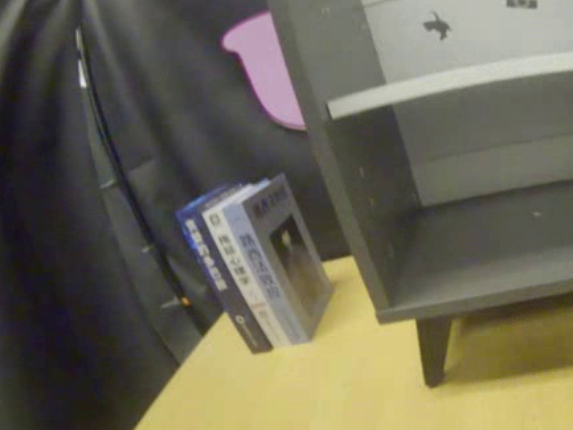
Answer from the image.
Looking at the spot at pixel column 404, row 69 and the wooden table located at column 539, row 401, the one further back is the spot at pixel column 404, row 69.
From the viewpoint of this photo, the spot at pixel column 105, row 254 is 0.936 m away.
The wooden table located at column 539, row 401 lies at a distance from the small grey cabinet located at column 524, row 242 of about 0.189 m.
